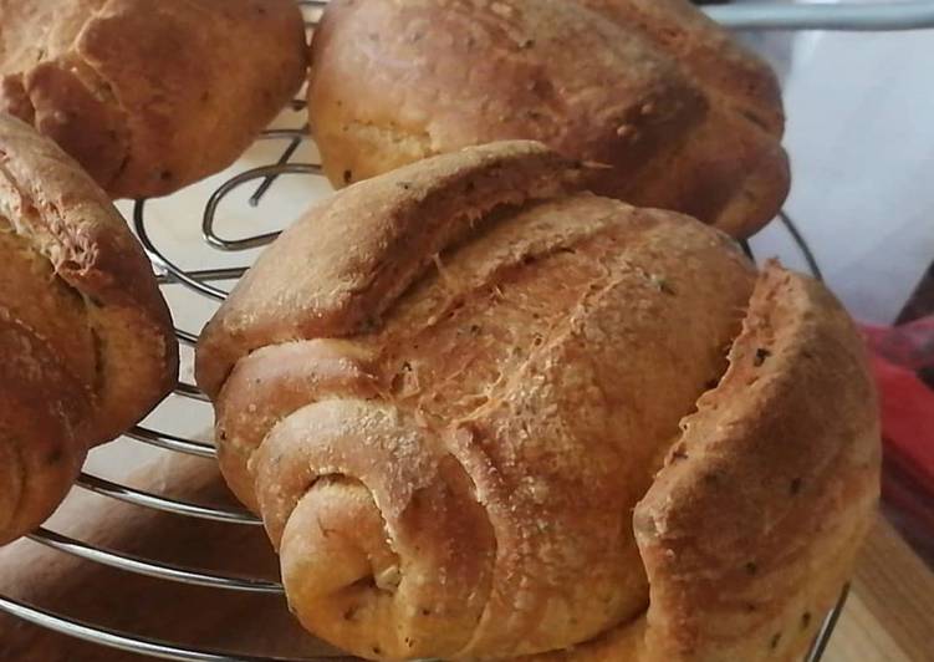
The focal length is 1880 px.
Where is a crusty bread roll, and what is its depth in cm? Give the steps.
Pixel: (540, 421)
Edge pixels: (202, 346), (873, 500)
Size in pixels = √((873 − 202)² + (500 − 346)²) = 688 px
True size ≈ 11.0 cm
Distance from the camera = focal length × true size ÷ size in pixels = 1880 × 11.0 ÷ 688 = 30.1 cm
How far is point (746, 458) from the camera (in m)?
0.287
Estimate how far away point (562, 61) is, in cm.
37.1
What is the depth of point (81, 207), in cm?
31.7
